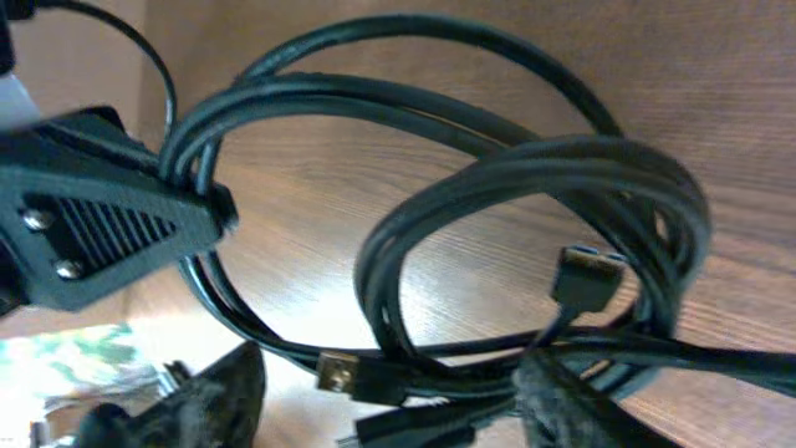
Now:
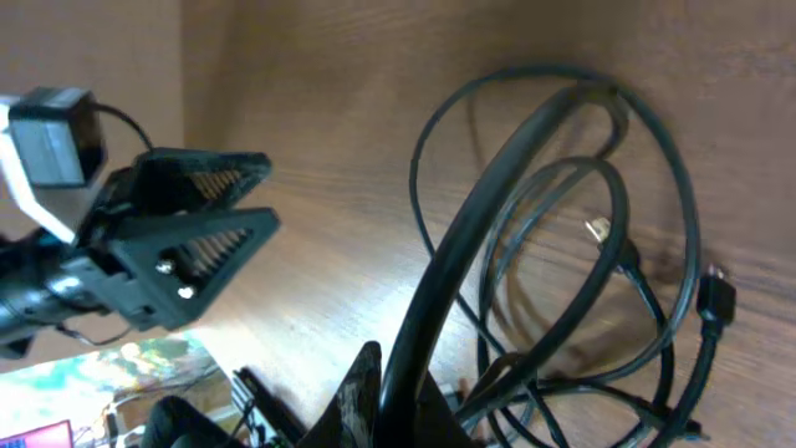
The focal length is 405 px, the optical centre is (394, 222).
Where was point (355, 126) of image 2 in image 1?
hidden
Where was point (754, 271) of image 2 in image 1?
[716, 211]
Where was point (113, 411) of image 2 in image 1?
[43, 420]
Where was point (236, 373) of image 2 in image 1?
[167, 367]
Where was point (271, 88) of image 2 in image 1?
[228, 55]
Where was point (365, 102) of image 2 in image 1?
[318, 60]
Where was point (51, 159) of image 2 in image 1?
out of view
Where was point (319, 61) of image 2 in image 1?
[276, 21]
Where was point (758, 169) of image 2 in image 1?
[722, 94]
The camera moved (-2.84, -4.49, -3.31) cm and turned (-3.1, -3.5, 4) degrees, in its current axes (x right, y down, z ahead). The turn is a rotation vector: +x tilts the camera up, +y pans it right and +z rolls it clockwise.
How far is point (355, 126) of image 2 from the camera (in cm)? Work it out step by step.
In image 1: hidden, so can't triangulate
Depth by eye ≈ 40.7 cm
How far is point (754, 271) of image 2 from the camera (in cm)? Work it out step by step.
In image 1: (716, 211)
Lens distortion: small
Without the rotation = (716, 211) rotated by (3.1, 3.5, -4) degrees = (758, 163)
Parallax in y = 163 − 271 = -108 px
Pixels from centre = 163 − 222 = -59 px
Depth = (focal length × move down − pixels from centre × move ahead) ÷ parallax = (405 × (-4.49) − (-59) × (-3.31)) ÷ (-108) = (-1818.45 − 195.29) ÷ (-108) = -2013.74 ÷ (-108) = 18.6 cm
